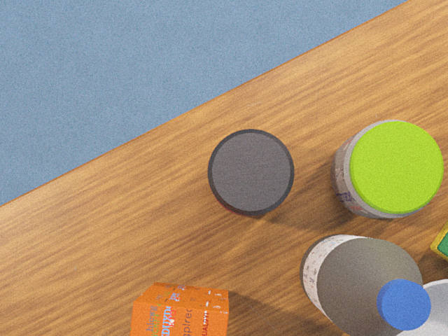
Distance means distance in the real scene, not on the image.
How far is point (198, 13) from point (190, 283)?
971 mm

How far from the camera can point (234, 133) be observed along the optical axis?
0.704m

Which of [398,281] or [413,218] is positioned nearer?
[398,281]

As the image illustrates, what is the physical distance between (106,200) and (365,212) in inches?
9.91

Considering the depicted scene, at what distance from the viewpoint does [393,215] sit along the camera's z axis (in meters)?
0.708

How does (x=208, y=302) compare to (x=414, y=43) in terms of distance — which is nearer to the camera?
(x=208, y=302)

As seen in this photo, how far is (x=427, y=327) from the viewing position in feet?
2.611

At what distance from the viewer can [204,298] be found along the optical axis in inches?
27.26

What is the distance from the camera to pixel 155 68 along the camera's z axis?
5.476 ft

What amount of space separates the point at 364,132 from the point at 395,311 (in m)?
0.240

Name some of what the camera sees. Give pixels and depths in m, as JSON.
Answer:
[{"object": "bottle", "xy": [365, 285], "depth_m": 0.567}]

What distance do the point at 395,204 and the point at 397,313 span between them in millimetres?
200

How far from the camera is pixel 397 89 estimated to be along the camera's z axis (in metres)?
0.814

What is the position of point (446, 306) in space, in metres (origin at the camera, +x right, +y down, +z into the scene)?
(0.213, 0.132, 0.793)

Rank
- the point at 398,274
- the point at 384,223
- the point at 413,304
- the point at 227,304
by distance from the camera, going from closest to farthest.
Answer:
the point at 413,304, the point at 398,274, the point at 227,304, the point at 384,223

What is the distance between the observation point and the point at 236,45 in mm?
1672

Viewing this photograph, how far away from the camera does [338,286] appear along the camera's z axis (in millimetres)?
596

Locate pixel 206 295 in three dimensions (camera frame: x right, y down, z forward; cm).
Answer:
(-1.5, 11.1, 72.6)
